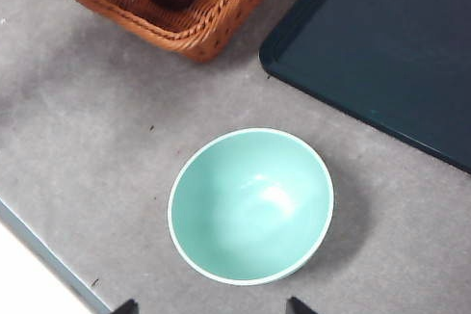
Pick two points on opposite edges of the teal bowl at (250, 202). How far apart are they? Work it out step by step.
True size ≈ 12.2 cm
Edges: (169, 206), (332, 206)
Size in the image = 332 − 169 = 163 px
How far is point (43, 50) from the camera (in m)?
0.522
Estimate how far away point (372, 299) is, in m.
0.313
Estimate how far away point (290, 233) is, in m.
0.341
